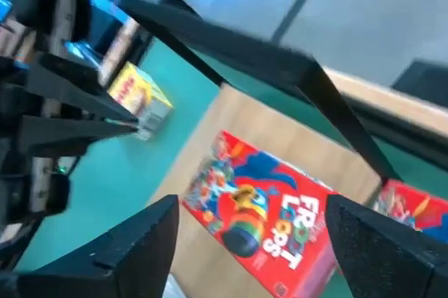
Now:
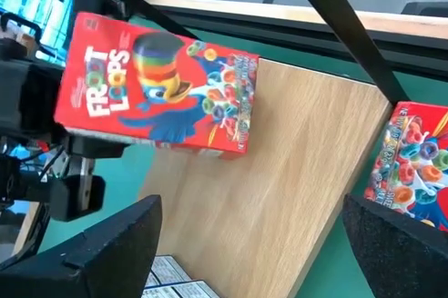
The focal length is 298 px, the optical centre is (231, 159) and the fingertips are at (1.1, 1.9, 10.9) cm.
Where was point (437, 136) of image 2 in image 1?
[416, 217]
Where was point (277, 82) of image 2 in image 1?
[288, 136]
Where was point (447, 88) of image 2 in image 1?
[427, 170]
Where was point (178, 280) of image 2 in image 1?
out of view
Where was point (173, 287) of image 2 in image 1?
out of view
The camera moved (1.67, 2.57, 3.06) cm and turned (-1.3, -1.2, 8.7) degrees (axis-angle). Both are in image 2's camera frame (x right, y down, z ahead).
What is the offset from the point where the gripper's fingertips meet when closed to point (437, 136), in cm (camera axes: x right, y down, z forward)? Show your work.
Match in image 1: (416, 217)
Lens distortion: small
With the camera's turn undone = (416, 217) rotated by (1.3, 1.2, -8.7) degrees = (430, 181)
Disparity in y = 181 − 136 = 45 px
Pixels from centre = 181 − 159 = 22 px
Depth = (focal length × move down − pixels from centre × move ahead) / disparity = (298 × 2.57 − 22 × 3.06) / 45 = (765.86 − 67.32) / 45 = 698.54 / 45 = 15.5 cm
Right of the camera = (x − centre x) × depth / focal length = (437 − 231) × 15.5 / 298 = 10.7 cm
Down from the camera = (y − centre y) × depth / focal length = (136 − 159) × 15.5 / 298 = -1.2 cm
From the fingertips = (right, down, depth) − fingertips = (10.7, -1.2, 15.5) − (1.1, 1.9, 10.9) = (9.6, -3.1, 4.6) cm
Would the fingertips close on that exact spot? no
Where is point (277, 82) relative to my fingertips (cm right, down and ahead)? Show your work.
Match in image 1: (288, 136)
Lens distortion: small
With the camera's turn undone = (288, 136) rotated by (1.3, 1.2, -8.7) degrees = (290, 120)
Disparity in y = 120 − 82 = 38 px
Pixels from centre = 120 − 159 = -39 px
Depth = (focal length × move down − pixels from centre × move ahead) / disparity = (298 × 2.57 − (-39) × 3.06) / 38 = (765.86 − (-119.34)) / 38 = 885.2 / 38 = 23.3 cm
Right of the camera = (x − centre x) × depth / focal length = (277 − 231) × 23.3 / 298 = 3.6 cm
Down from the camera = (y − centre y) × depth / focal length = (82 − 159) × 23.3 / 298 = -6.0 cm
From the fingertips = (right, down, depth) − fingertips = (3.6, -6.0, 23.3) − (1.1, 1.9, 10.9) = (2.5, -7.9, 12.4) cm
Would the fingertips close on that exact spot? no
